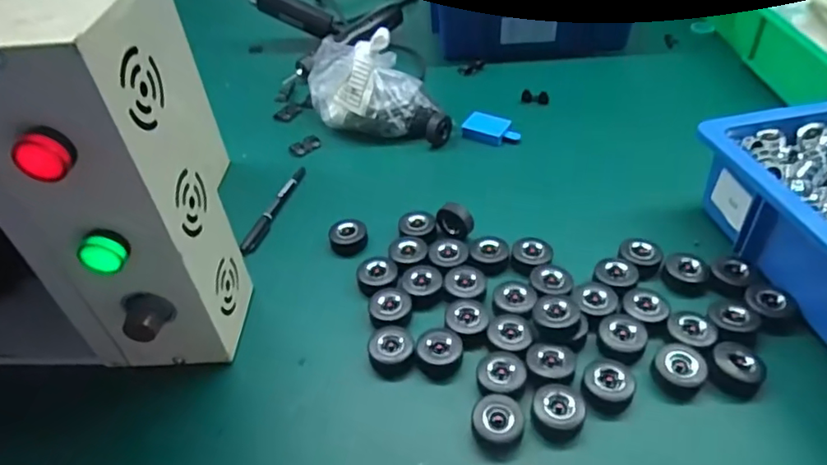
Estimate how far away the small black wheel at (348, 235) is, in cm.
56.7
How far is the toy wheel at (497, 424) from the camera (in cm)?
40.8
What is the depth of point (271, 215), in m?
0.606
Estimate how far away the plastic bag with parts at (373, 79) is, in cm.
70.4
